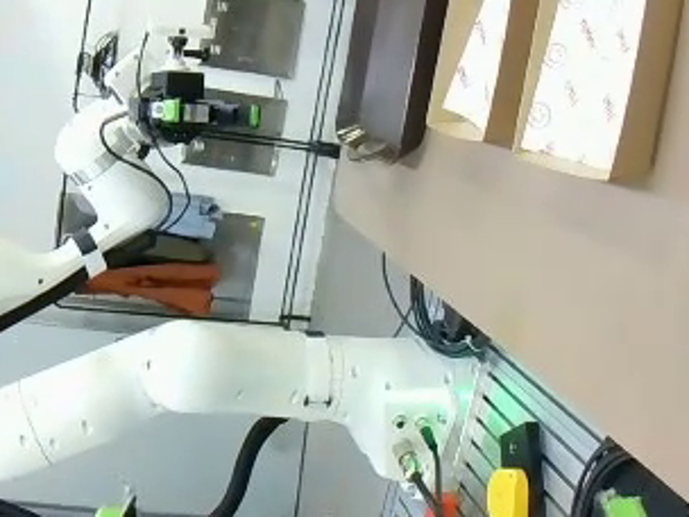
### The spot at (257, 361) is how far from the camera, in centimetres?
95.6 cm

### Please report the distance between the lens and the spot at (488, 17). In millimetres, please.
659 mm

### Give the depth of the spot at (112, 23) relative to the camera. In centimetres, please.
402.4 cm

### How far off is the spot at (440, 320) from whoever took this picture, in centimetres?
101.6 cm

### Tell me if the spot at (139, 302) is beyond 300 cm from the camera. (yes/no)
yes

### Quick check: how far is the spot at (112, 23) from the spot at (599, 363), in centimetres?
400.7 cm

